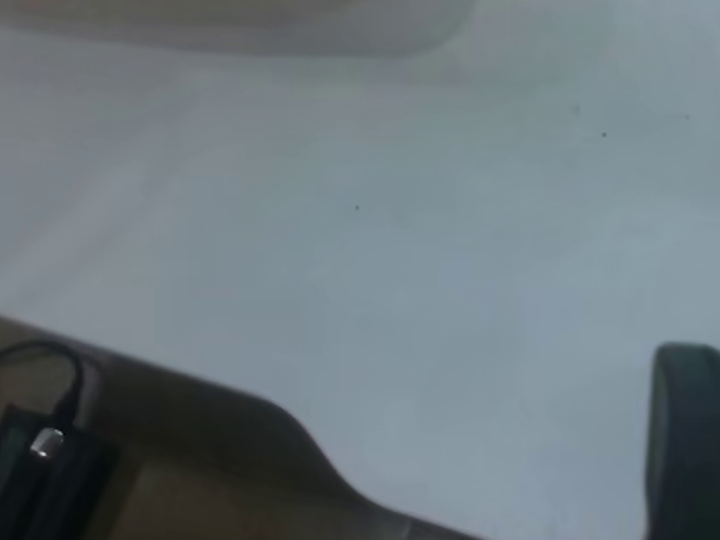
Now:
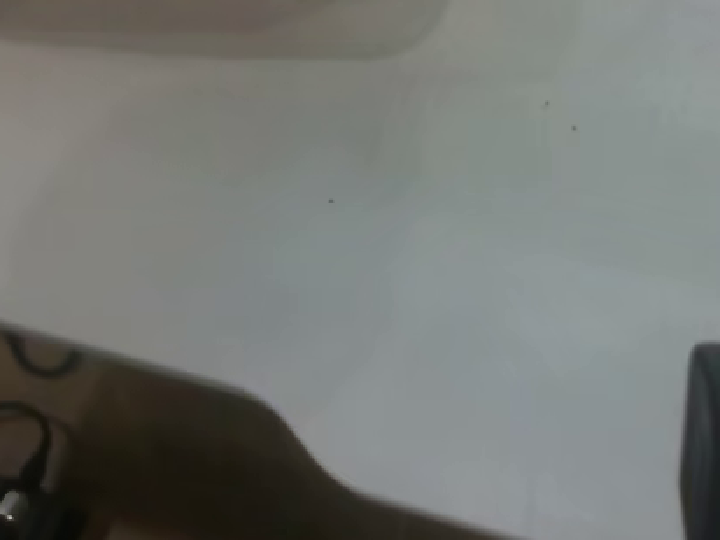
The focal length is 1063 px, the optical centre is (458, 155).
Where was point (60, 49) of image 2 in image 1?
[84, 42]
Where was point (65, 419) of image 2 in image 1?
[97, 359]
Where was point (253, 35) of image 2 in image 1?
[278, 31]
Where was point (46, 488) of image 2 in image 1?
[79, 425]
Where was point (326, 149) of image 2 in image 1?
[351, 152]
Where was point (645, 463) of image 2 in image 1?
hidden
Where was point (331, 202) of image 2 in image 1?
[356, 207]
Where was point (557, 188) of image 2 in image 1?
[585, 197]
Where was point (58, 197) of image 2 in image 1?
[83, 196]
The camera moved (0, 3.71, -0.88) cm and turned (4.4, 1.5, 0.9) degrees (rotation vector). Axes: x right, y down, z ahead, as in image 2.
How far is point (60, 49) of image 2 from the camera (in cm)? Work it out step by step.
In image 1: (84, 42)
Lens distortion: small
Corrected for the turn = (84, 42) rotated by (-4.4, -1.5, -0.9) degrees = (53, 129)
Parallax in y = 129 - 49 = 80 px
Pixels from centre = 129 - 155 = -26 px
Depth = (focal length * move down - pixels from centre * move ahead) / parallax = (1063 * 3.71 - (-26) * (-0.88)) / 80 = (3943.73 - 22.88) / 80 = 3920.85 / 80 = 49.0 cm
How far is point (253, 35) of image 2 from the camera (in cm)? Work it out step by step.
In image 1: (278, 31)
Lens distortion: small
Corrected for the turn = (278, 31) rotated by (-4.4, -1.5, -0.9) degrees = (249, 116)
Parallax in y = 116 - 35 = 81 px
Pixels from centre = 116 - 155 = -39 px
Depth = (focal length * move down - pixels from centre * move ahead) / parallax = (1063 * 3.71 - (-39) * (-0.88)) / 81 = (3943.73 - 34.32) / 81 = 3909.41 / 81 = 48.3 cm
